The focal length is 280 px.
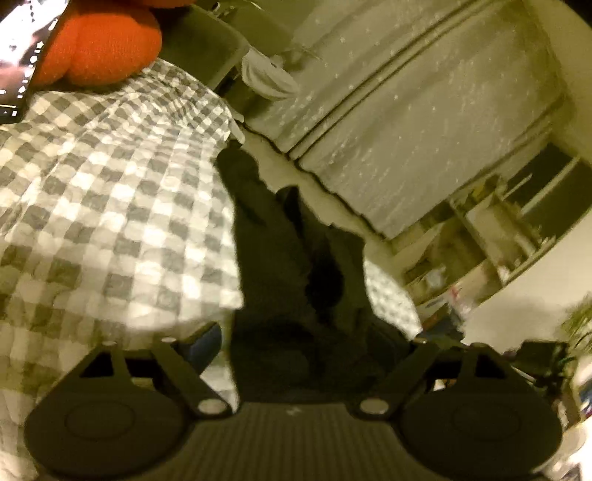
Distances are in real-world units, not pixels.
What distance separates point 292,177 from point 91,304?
1.61 meters

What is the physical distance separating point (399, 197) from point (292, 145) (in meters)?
0.90

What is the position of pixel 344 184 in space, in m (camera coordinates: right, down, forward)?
(0.363, -0.541, 1.887)

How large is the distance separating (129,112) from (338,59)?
157.9 centimetres

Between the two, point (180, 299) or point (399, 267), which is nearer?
point (180, 299)

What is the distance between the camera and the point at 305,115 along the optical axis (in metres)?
1.56

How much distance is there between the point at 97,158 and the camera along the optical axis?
155 mm

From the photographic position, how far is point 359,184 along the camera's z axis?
74.23 inches

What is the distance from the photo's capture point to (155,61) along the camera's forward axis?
0.33 m

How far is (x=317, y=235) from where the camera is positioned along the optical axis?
271 mm

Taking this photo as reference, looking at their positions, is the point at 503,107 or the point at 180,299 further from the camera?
the point at 503,107

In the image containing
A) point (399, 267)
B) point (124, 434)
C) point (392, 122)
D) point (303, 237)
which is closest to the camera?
point (124, 434)

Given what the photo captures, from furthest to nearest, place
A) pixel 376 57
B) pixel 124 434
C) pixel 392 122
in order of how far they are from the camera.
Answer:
pixel 392 122 → pixel 376 57 → pixel 124 434

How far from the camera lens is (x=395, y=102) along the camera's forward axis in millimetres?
1474

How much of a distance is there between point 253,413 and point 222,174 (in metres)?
0.24

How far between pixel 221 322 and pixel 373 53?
178.0 centimetres

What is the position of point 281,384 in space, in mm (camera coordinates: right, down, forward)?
(-8, 81, 169)

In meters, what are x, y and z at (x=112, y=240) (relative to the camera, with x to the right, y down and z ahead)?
(-0.106, -0.012, 0.136)

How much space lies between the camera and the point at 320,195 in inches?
70.77

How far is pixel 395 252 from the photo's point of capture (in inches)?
88.37

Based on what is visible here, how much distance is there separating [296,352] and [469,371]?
0.462 feet

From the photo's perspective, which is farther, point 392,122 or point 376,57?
point 392,122

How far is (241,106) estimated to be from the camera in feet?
4.80
